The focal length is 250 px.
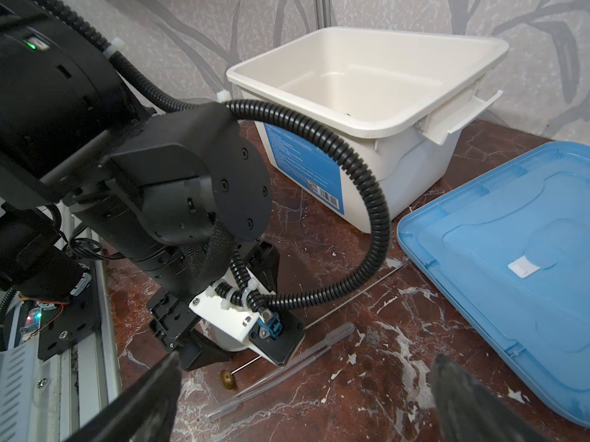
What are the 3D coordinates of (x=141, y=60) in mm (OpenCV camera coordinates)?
(-337, -333, 562)

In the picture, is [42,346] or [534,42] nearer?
[42,346]

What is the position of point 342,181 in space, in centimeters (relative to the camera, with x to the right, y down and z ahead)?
(6.0, -4.7, 31.5)

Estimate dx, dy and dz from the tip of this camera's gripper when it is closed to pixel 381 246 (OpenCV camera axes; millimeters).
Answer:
(42, -39, 30)

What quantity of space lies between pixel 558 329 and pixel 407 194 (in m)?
0.197

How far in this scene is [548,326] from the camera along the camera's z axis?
236 millimetres

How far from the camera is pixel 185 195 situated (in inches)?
4.98

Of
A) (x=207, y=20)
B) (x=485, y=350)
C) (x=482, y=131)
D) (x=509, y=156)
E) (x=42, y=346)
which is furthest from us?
(x=207, y=20)

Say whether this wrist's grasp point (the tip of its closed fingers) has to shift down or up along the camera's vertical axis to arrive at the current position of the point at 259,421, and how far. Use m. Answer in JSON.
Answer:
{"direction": "down", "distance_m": 0.130}

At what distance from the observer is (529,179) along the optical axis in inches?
14.01

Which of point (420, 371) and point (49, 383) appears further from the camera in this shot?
point (49, 383)

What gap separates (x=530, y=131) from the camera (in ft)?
1.515

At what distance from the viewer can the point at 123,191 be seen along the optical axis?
5.03 inches

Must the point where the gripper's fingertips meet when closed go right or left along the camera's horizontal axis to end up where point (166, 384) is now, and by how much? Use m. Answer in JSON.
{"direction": "left", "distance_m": 0.045}

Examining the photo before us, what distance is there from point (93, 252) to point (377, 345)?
463 millimetres

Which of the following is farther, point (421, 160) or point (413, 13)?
point (413, 13)

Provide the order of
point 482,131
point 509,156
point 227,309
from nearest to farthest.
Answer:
1. point 227,309
2. point 509,156
3. point 482,131

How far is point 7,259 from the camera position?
29.1cm

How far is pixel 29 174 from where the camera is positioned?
11.0 centimetres

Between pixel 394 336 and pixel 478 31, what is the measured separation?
54.4cm

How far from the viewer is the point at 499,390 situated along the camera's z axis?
0.217 metres

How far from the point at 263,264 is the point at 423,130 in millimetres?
203

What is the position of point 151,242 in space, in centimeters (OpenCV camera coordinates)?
(-10.0, 1.4, 17.7)

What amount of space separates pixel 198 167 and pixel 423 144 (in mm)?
264

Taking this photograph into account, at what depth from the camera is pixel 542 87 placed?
0.422 m

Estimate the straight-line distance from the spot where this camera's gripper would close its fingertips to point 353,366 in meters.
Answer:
0.192

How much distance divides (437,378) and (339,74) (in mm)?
517
